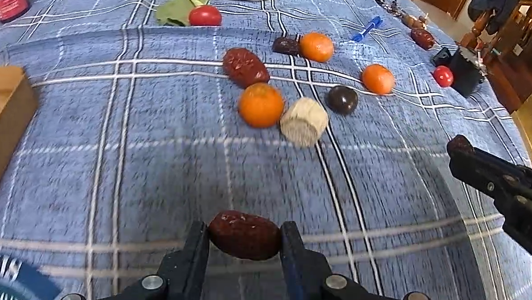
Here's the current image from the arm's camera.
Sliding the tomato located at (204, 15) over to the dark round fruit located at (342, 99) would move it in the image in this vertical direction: down.
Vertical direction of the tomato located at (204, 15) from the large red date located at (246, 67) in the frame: up
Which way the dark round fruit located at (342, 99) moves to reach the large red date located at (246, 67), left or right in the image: left.
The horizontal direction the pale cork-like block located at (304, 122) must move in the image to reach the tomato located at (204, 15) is left.
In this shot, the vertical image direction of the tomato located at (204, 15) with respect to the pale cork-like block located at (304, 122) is up.
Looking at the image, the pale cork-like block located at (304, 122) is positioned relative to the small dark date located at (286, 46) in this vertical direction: down.
